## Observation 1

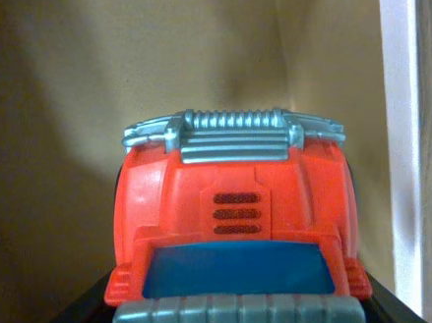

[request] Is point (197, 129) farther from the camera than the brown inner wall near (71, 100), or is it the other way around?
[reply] the brown inner wall near (71, 100)
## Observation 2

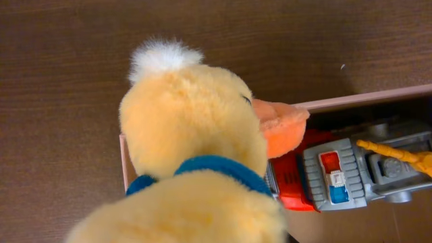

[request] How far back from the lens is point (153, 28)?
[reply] ~21.9 centimeters
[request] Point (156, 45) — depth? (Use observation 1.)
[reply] ~16.8 centimeters
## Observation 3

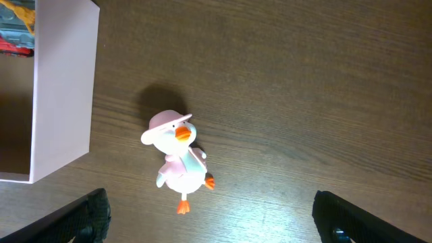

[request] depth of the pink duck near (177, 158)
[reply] ~25.9 centimeters
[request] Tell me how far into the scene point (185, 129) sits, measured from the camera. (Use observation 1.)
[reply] ~8.1 centimeters
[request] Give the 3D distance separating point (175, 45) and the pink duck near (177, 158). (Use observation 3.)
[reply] ~14.6 centimeters
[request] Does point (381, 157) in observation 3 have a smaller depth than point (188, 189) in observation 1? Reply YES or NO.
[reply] NO
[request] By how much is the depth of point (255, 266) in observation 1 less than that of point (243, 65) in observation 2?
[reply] 14.4 centimeters
